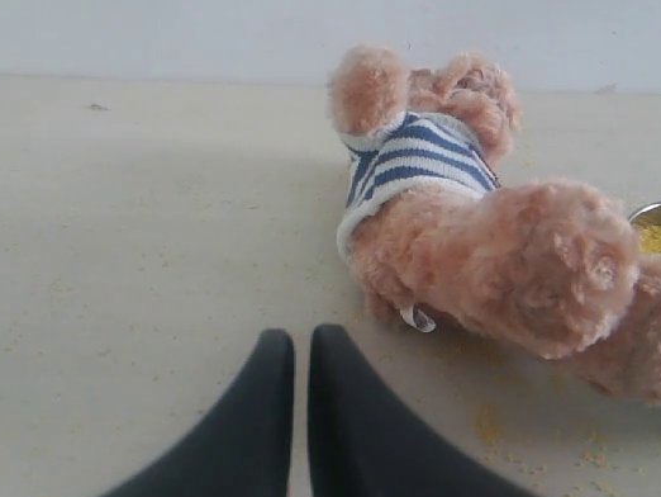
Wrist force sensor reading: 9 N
**Question:** camera to the surface at 128,444 distance pls
(in cm) Use a full sentence.
**Answer:** The surface at 128,444 has a depth from the camera of 30.0 centimeters.

**Question:** Find the depth of the surface at 234,17. (in cm) Use a full sentence.
**Answer:** The estimated depth of the surface at 234,17 from the camera is 62.5 centimeters.

**Question:** How far from the camera would you say the teddy bear at 495,237 is (cm)? Use a full sentence.
**Answer:** The z-distance from the camera to the teddy bear at 495,237 is 25.3 centimeters.

**Question:** Estimate how far from the lens the surface at 251,103 is. (in cm) Use a full sentence.
**Answer:** The surface at 251,103 lies at roughly 63.5 centimeters from the camera.

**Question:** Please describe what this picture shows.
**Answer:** A fluffy, pinkish-brown plush toy in a blue and white striped garment lies on a pale surface scattered with small yellow grains, with dark gripper fingers visible at the bottom edge.

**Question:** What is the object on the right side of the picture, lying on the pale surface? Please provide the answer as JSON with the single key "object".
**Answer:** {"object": "stuffed toy animal"}

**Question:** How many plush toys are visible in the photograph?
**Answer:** There is one plush toy visible.

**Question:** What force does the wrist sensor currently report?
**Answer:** 9 N

